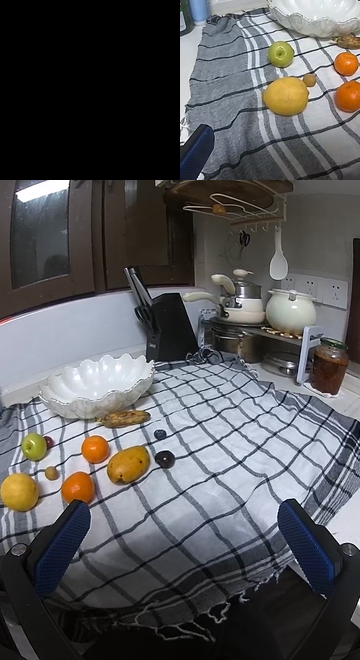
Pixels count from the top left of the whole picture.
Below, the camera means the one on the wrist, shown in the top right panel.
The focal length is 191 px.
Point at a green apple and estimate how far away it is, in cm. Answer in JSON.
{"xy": [281, 53], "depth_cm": 34.4}
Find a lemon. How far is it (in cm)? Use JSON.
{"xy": [286, 96], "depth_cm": 25.0}
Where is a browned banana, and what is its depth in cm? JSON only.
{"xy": [353, 41], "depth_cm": 40.7}
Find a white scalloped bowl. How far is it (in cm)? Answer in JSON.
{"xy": [319, 10], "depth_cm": 57.8}
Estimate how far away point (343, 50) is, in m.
0.416
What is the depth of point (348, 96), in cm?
26.4
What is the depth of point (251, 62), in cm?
37.5
